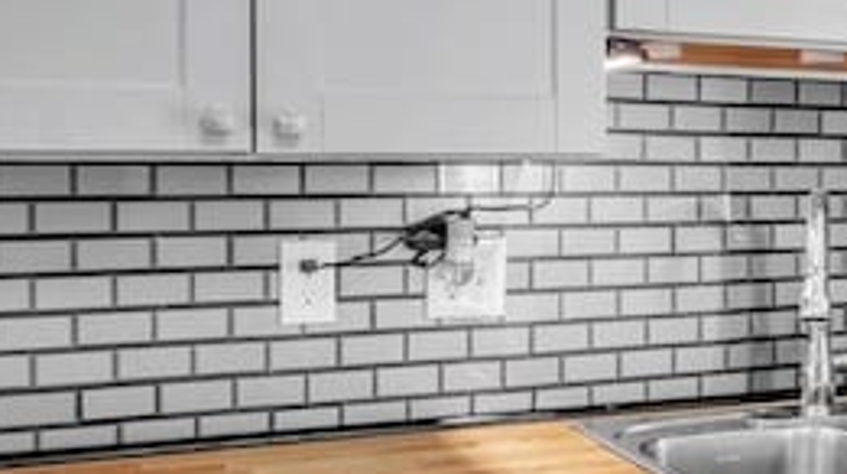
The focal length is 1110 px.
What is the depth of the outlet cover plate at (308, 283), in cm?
181.6
